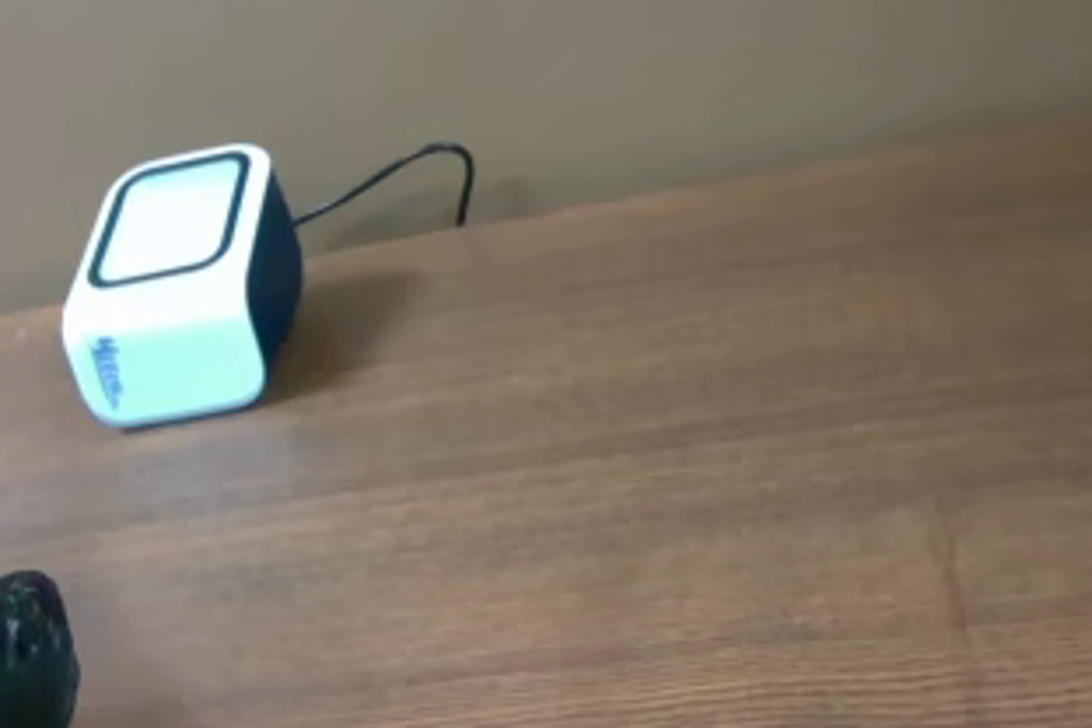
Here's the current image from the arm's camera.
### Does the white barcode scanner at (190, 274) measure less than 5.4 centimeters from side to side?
nope

